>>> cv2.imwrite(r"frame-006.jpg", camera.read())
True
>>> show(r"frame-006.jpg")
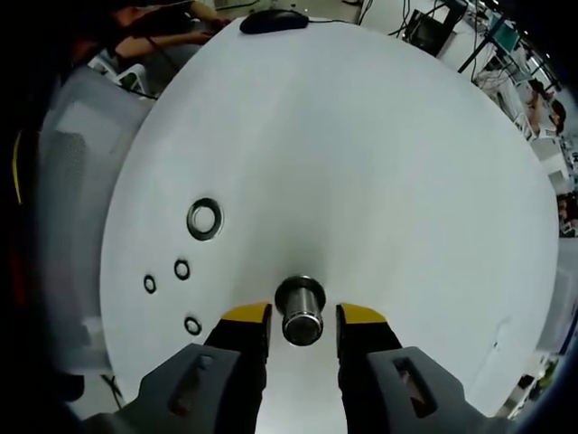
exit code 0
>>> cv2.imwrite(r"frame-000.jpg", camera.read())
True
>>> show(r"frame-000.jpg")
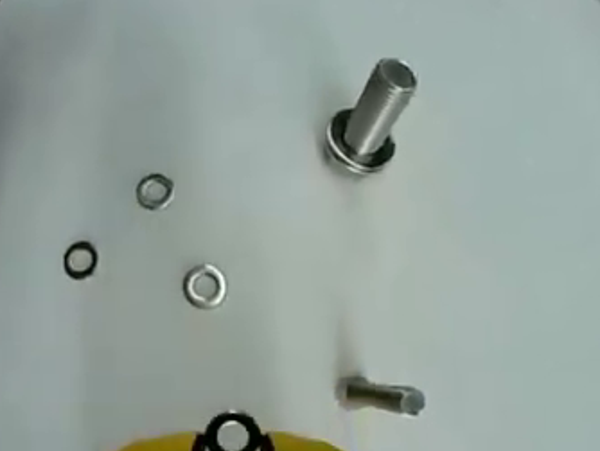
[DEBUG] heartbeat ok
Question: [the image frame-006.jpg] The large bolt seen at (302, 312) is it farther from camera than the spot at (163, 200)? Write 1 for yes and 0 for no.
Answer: 0

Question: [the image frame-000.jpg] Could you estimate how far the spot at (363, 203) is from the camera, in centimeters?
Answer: 19.2 centimetres

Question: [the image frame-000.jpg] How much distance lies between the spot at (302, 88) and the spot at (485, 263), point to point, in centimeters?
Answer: 14.1 centimetres

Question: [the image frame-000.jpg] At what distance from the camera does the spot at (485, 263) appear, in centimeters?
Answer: 19.6 centimetres

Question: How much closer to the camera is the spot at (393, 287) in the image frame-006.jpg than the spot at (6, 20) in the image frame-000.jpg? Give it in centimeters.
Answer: 6.6 centimetres

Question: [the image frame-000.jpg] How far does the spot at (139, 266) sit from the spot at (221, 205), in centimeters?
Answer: 4.8 centimetres

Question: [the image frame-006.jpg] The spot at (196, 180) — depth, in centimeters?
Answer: 15.2 centimetres

